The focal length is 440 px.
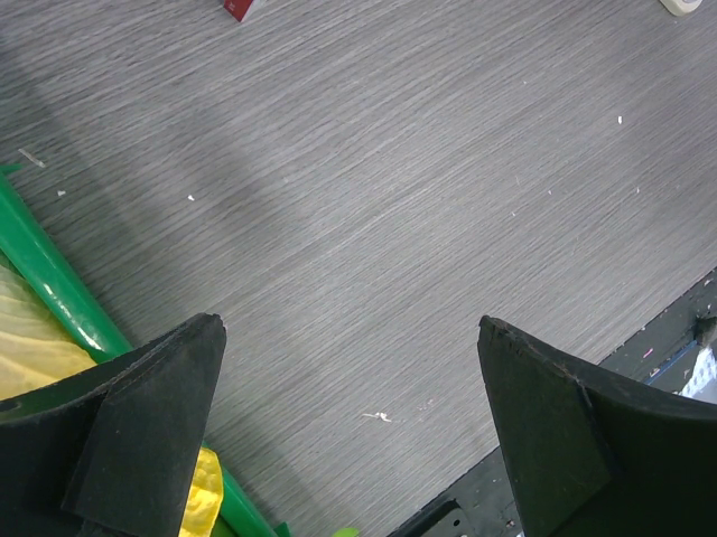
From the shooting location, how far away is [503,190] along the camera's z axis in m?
0.297

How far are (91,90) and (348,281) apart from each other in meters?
0.161

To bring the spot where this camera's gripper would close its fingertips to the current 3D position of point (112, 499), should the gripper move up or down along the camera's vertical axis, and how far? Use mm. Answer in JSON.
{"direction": "down", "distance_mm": 25}

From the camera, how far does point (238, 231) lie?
9.24 inches

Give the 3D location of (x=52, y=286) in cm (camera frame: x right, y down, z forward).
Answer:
(-10.8, 0.6, 15.3)

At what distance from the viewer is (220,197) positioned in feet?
0.745

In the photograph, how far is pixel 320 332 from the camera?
0.883 feet

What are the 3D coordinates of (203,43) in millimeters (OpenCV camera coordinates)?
(-74, -108, 207)

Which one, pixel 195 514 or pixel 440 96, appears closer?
pixel 195 514

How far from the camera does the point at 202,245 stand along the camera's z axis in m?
0.229

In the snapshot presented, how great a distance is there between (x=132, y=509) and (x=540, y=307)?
31.2 centimetres

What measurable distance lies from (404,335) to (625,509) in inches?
8.78

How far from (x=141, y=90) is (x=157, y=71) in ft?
0.038

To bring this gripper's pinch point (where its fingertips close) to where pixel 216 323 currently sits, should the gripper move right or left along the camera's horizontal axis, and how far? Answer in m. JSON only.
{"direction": "left", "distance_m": 0.043}

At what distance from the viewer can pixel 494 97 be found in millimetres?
277

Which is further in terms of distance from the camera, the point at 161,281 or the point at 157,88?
the point at 161,281

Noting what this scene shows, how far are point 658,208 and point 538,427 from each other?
1.140 ft

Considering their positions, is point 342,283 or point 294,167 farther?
point 342,283

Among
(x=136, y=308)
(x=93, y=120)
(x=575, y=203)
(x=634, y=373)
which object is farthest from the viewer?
(x=634, y=373)

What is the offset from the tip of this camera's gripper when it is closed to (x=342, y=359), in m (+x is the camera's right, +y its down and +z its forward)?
(-0.008, 0.038, 0.131)

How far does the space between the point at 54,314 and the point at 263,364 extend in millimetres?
119

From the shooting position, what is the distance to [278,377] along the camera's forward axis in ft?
0.871

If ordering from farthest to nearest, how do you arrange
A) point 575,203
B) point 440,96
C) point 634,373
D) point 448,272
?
point 634,373
point 575,203
point 448,272
point 440,96

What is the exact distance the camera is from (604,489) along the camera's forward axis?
7.6 cm

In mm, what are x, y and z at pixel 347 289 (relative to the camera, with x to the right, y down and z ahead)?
(-7, 11, 269)

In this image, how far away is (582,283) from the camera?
0.350 meters

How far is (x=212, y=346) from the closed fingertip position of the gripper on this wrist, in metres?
0.045
